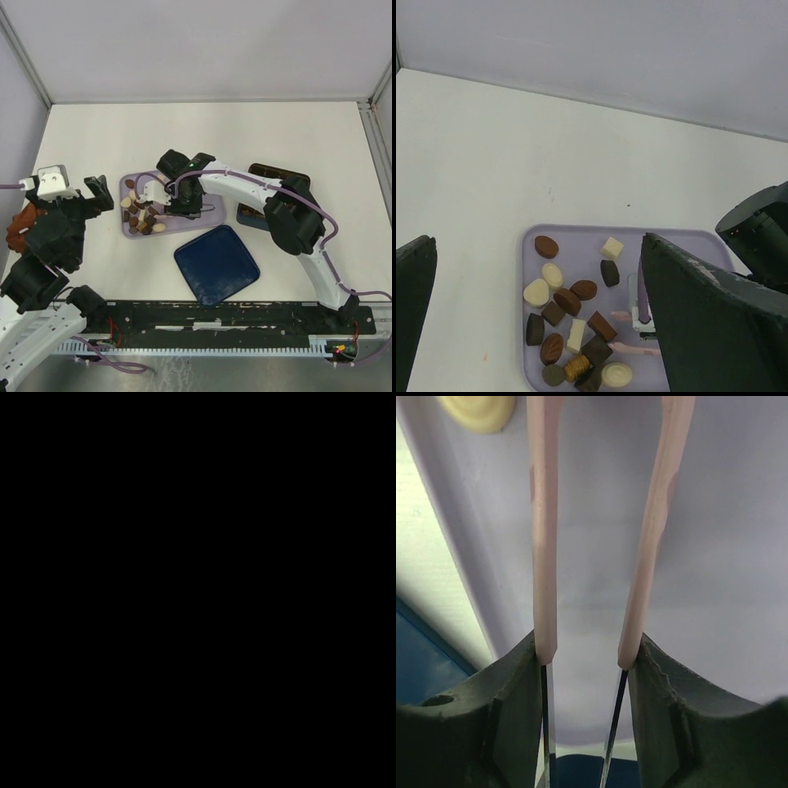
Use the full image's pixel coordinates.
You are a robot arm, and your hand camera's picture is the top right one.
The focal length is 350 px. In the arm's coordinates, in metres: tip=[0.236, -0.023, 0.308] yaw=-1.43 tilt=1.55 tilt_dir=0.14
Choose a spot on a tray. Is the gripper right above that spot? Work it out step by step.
Tray: pixel (575, 231)
Going straight down, the gripper lands at: (505, 382)
Offset right in the picture ≈ 0.089 m
Offset up in the picture ≈ 0.200 m
Picture right, in the arm's axes = (cos(yaw), sin(yaw)) = (cos(-1.43), sin(-1.43)) = (0.140, -0.990)
Picture up, in the arm's axes = (-sin(yaw), cos(yaw)) = (0.990, 0.140)
Move = offset right × picture right + offset up × picture up = 0.089 × (0.140, -0.990) + 0.200 × (0.990, 0.140) = (0.210, -0.060) m
Target = tip + move = (0.236, -0.023) + (0.210, -0.060) = (0.446, -0.083) m
Distance to move = √(0.210² + (-0.060)²) = 0.218 m
Lined up (within 0.02 m)? 0.218 ≥ 0.02, so no
